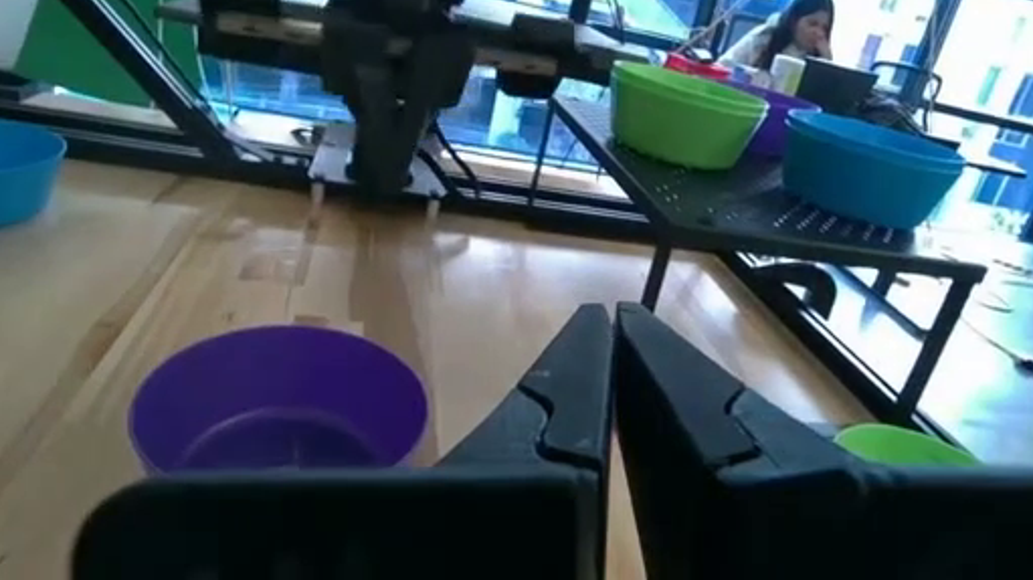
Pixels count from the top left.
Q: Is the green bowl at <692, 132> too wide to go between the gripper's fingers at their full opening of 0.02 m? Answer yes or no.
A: yes
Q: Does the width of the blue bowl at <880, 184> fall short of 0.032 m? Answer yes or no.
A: no
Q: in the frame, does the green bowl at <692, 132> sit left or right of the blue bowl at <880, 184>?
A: left
